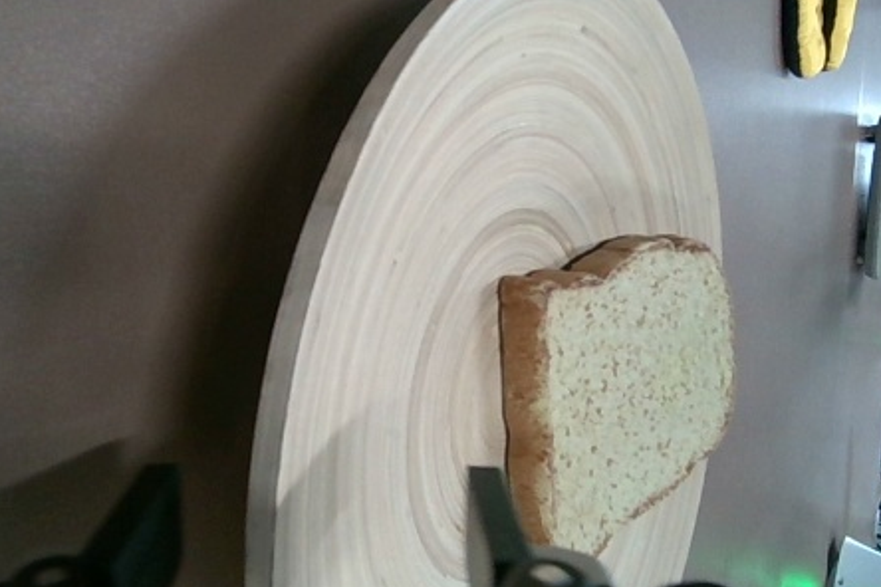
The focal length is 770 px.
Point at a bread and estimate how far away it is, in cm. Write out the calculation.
Position in the image: (616, 342)
Edge pixels: (612, 241), (625, 522)
Size in the image = √((625 - 612)² + (522 - 241)²) = 281 px
Physical size ≈ 11.4 cm
Distance = focal length × physical size / size in the image = 770 × 11.4 / 281 = 31.2 cm
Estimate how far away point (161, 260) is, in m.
0.175
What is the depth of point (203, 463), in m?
0.189
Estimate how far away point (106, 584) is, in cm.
12.0
